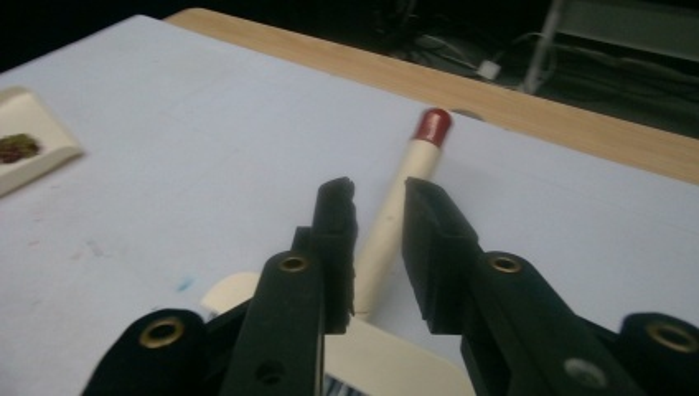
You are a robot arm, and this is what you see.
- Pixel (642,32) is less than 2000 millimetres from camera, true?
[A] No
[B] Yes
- [B] Yes
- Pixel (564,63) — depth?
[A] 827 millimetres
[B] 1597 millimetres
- [B] 1597 millimetres
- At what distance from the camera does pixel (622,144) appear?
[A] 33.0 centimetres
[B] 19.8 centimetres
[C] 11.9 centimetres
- [A] 33.0 centimetres
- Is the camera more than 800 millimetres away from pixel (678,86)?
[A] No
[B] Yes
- [B] Yes
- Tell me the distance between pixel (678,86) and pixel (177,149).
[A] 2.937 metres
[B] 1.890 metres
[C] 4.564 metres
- [B] 1.890 metres
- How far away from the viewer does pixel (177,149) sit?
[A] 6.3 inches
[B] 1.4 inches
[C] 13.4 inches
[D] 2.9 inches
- [C] 13.4 inches
